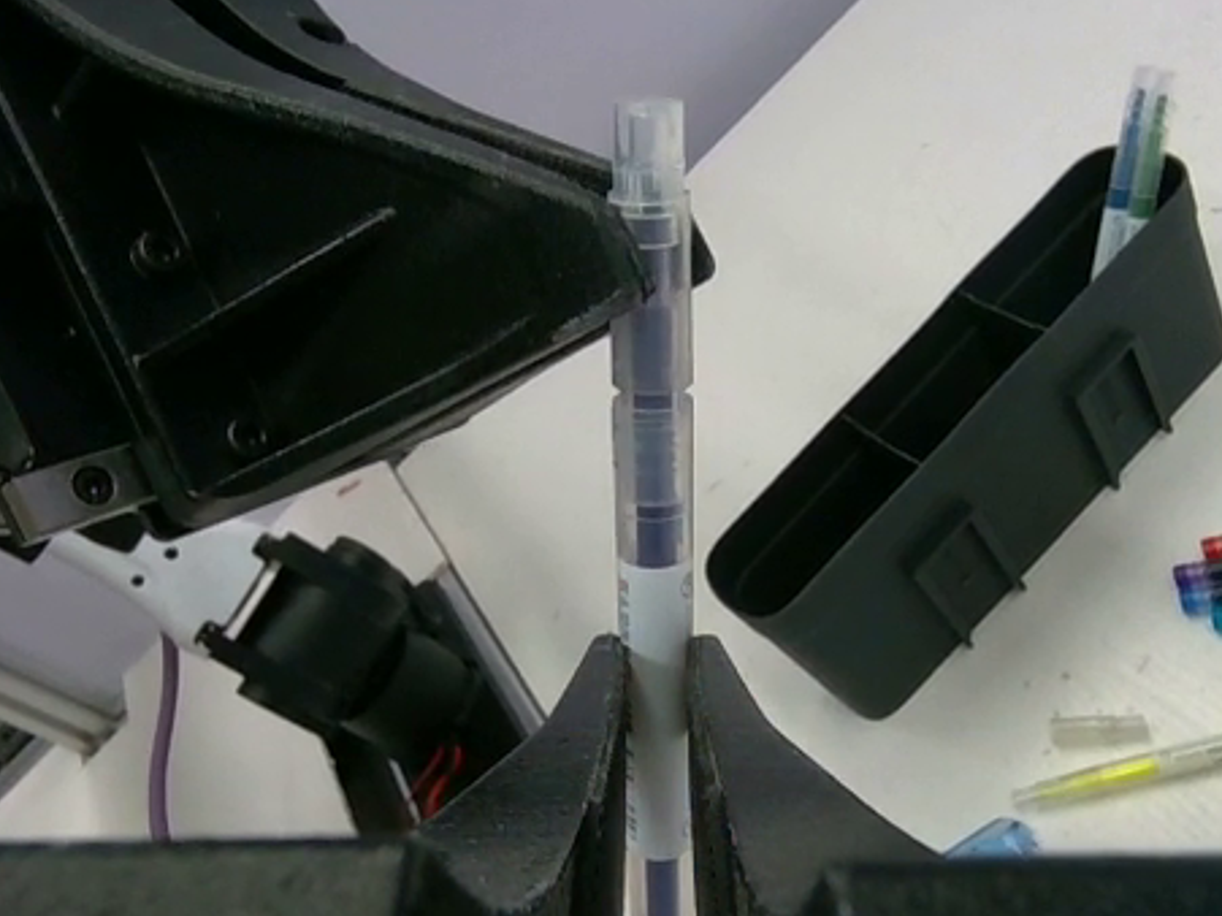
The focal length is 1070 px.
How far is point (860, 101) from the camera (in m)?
0.711
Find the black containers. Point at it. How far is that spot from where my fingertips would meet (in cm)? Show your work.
Where the fingertips would meet: at (661, 638), depth ~ 14.9 cm
Black containers: at (976, 481), depth ~ 40.4 cm
Ahead = object depth - fingertip depth = 40.4 - 14.9 = 25.5 cm
Right of the fingertips ~ 11.7 cm
Down from the fingertips ~ -2.9 cm
Total distance = sqrt(ahead**2 + right**2 + down**2) = sqrt(25.5**2 + 11.7**2 + (-2.9)**2) = 28.2 cm
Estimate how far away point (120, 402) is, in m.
0.155
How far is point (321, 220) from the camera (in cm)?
13.6
